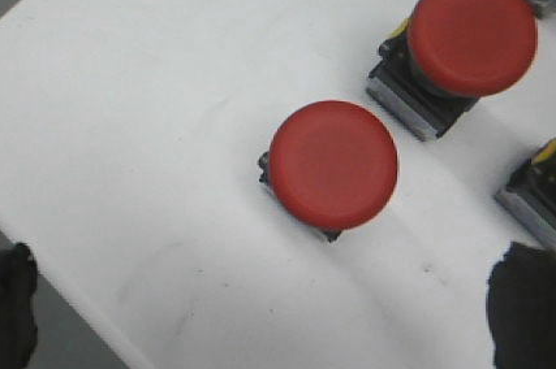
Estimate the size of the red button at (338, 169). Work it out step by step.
True size: about 3.8 cm
Endpoints: (287, 118), (380, 211)
Size in the image = sqrt((380 - 287)^2 + (211 - 118)^2) = 132 px
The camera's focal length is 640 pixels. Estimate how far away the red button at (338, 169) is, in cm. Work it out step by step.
Depth = focal length * true size / size in the image = 640 * 3.8 / 132 = 18.4 cm
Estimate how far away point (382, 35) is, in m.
0.268
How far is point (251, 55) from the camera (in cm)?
26.7
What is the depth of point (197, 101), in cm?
26.3
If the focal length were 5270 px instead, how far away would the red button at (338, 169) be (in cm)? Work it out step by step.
Depth = focal length * true size / size in the image = 5270 * 3.8 / 132 = 151.7 cm
